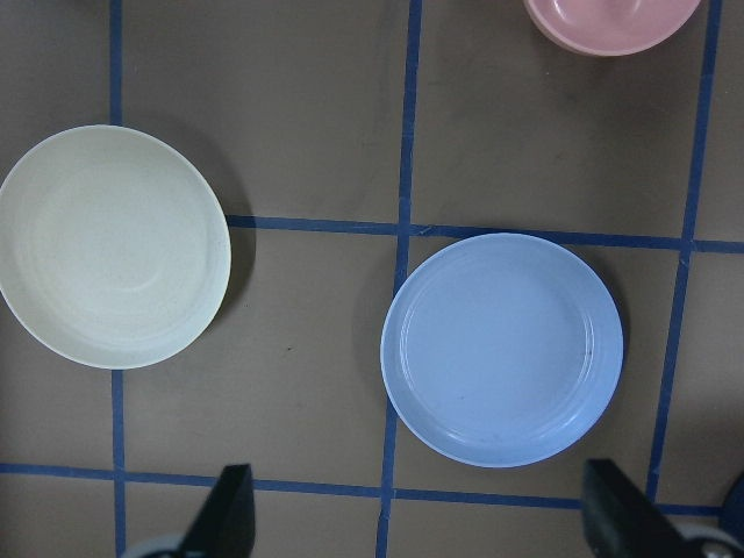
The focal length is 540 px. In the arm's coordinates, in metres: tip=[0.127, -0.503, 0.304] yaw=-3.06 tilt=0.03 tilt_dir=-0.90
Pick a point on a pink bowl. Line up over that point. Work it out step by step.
Pink bowl: at (600, 28)
Where the gripper would land: (398, 320)
Gap right in the image ≈ 0.164 m
Gap up in the image ≈ 0.230 m
Image right, in the arm's axes = (cos(yaw), sin(yaw)) = (cos(-3.06), sin(-3.06)) = (-0.997, -0.082)
Image up, in the arm's axes = (-sin(yaw), cos(yaw)) = (0.082, -0.997)
Move = gap right × image right + gap up × image up = 0.164 × (-0.997, -0.082) + 0.230 × (0.082, -0.997) = (-0.145, -0.243) m
Target = tip + move = (0.127, -0.503) + (-0.145, -0.243) = (-0.018, -0.746) m
Distance to move = √((-0.145)² + (-0.243)²) = 0.283 m
Lined up before moving (within 0.02 m)? 0.283 ≥ 0.02, so no
